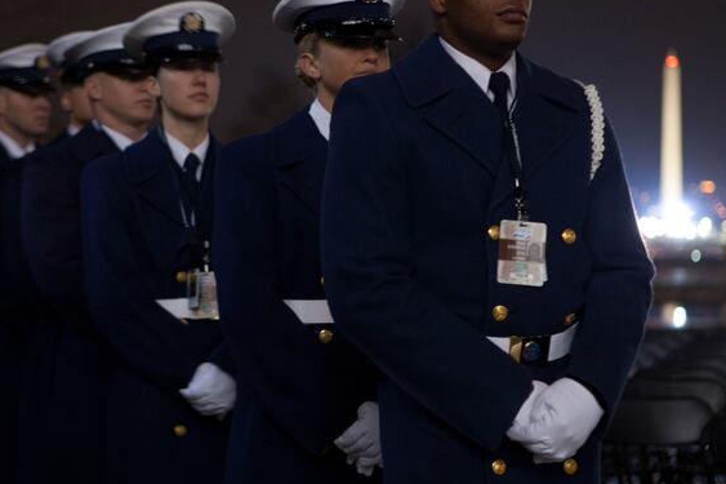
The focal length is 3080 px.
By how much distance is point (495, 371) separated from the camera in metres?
5.83

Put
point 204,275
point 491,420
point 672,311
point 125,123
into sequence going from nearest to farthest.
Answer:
point 491,420 < point 204,275 < point 125,123 < point 672,311

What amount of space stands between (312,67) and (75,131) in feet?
12.9

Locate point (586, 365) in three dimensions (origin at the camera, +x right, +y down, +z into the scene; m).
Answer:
(0.43, 0.24, 5.90)

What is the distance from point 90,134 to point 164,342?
204 cm

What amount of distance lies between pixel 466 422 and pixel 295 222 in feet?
7.03

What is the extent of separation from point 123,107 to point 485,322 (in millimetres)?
5019

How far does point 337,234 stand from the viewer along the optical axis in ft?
20.0

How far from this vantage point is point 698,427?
13114 millimetres

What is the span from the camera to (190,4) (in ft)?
32.2

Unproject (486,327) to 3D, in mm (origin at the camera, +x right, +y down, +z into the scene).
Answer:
(244, 168, 6069)

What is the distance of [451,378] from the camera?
19.2ft

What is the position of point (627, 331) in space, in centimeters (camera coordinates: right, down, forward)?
(52, 18, 611)

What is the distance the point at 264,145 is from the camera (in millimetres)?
7998

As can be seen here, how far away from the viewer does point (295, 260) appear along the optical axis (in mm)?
7893

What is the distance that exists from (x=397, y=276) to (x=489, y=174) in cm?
34

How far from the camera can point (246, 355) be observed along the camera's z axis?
7.69 metres

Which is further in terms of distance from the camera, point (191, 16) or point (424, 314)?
point (191, 16)

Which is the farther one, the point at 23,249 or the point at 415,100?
the point at 23,249

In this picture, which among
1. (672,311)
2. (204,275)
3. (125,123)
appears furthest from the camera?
(672,311)

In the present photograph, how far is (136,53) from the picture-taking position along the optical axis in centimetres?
1017

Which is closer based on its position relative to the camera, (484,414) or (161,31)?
(484,414)

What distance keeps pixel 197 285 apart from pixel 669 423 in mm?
4383
